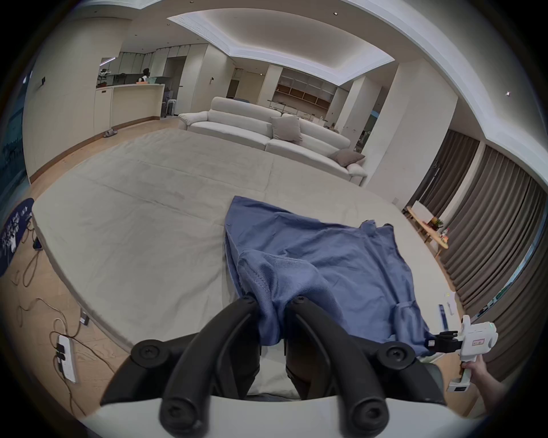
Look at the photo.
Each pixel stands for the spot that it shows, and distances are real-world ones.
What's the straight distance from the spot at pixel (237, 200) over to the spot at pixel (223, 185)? 10.3 cm
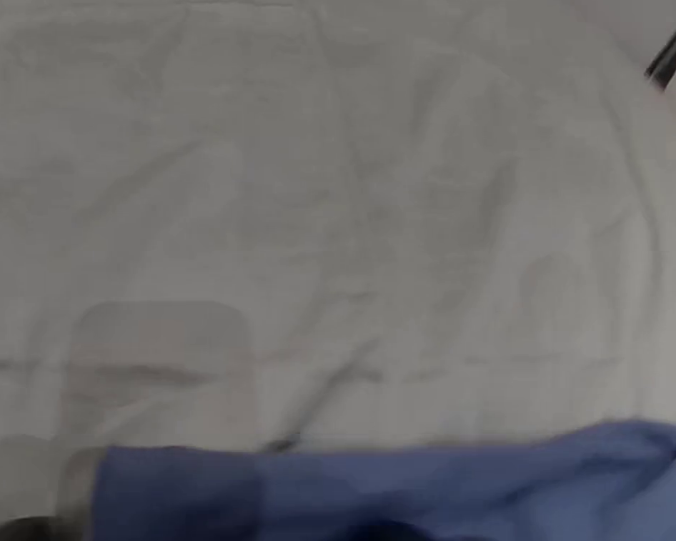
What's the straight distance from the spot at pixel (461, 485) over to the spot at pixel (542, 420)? 6.8 cm
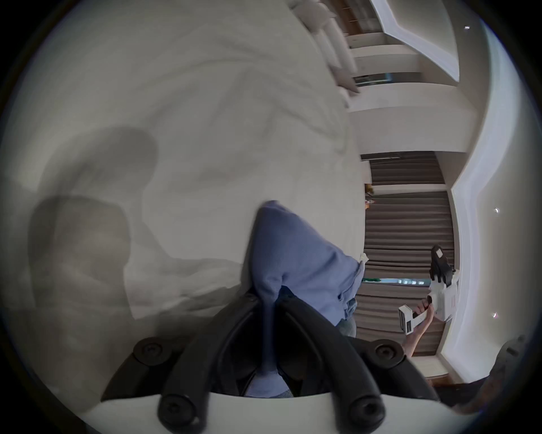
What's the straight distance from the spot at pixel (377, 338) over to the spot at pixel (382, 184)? 319.7 cm
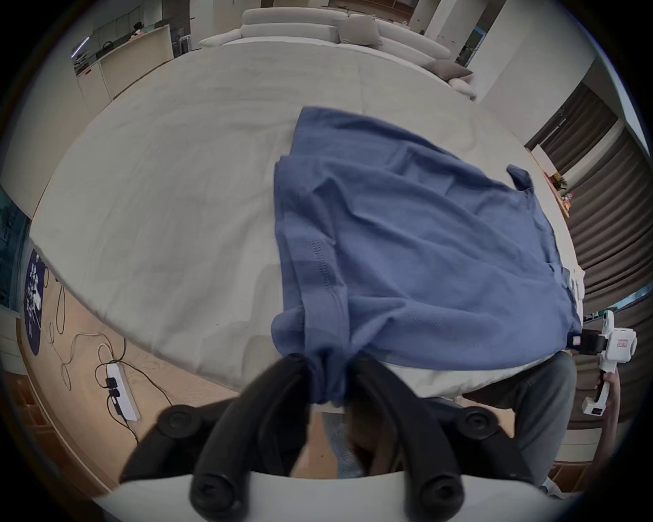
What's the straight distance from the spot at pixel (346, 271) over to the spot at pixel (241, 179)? 12.6 cm
